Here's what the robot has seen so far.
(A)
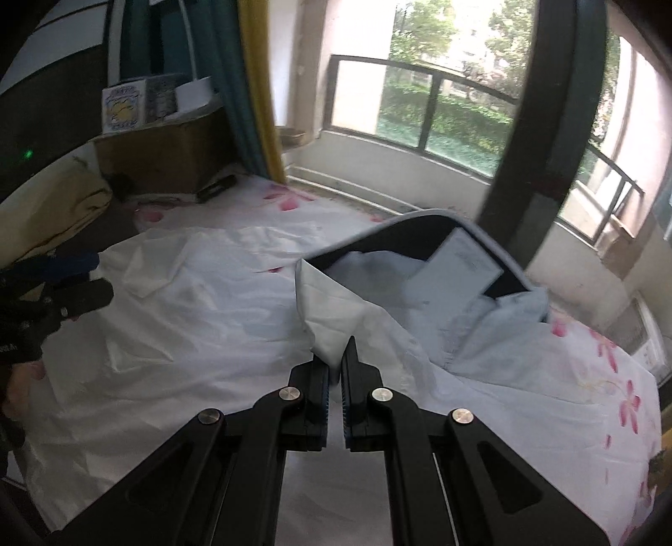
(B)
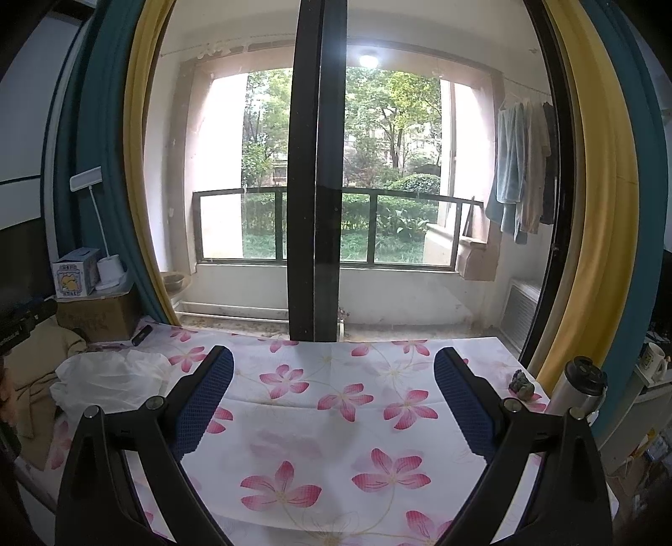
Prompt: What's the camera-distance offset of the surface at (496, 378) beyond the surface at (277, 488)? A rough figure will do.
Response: Approximately 191 millimeters.

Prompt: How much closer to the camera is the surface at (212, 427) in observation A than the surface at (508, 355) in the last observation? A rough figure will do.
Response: 454 millimeters.

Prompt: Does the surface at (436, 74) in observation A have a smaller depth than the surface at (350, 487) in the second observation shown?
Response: No.

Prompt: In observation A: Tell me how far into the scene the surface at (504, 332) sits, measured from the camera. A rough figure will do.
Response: Approximately 215 millimeters.

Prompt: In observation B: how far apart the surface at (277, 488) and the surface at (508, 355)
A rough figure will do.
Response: Approximately 574 millimeters.

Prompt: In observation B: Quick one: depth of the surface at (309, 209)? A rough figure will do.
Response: Approximately 572 millimeters.

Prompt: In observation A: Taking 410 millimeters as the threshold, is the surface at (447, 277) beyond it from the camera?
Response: No.

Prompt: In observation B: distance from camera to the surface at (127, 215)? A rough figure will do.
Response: Approximately 456 millimeters.

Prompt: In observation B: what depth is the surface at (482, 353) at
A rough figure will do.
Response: Approximately 541 millimeters.

